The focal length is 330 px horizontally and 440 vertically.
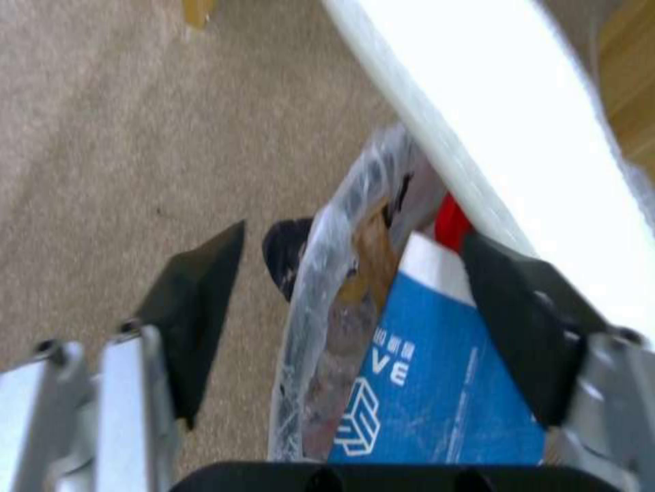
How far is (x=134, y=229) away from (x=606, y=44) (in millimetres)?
870

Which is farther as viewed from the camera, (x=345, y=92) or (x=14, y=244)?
(x=345, y=92)

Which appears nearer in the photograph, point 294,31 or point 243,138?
point 243,138

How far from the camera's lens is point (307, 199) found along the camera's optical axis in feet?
1.460

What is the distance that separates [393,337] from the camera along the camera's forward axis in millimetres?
166

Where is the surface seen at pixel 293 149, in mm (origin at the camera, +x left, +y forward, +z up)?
(46, 461, 101)

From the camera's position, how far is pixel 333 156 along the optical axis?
472 mm

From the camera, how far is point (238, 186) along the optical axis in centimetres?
42.8

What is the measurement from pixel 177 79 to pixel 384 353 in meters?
0.423

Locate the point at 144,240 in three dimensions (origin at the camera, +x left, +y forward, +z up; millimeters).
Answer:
(210, 383, 6)

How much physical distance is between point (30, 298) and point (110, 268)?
75 mm

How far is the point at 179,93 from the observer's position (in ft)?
1.462

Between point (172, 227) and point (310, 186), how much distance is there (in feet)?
0.575

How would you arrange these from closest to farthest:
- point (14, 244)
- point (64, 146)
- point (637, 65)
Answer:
point (14, 244), point (64, 146), point (637, 65)

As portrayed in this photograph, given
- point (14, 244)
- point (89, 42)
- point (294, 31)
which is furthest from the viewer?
point (294, 31)

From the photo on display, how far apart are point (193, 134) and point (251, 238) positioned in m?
0.132

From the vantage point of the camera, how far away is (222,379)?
361mm

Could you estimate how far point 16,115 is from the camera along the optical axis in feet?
1.284

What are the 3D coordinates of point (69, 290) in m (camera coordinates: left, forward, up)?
(0.273, 0.352, -0.033)

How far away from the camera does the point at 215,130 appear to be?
0.443 meters

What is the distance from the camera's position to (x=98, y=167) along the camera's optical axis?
1.294 ft

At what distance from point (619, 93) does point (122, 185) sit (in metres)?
0.819

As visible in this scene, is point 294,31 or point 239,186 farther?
point 294,31
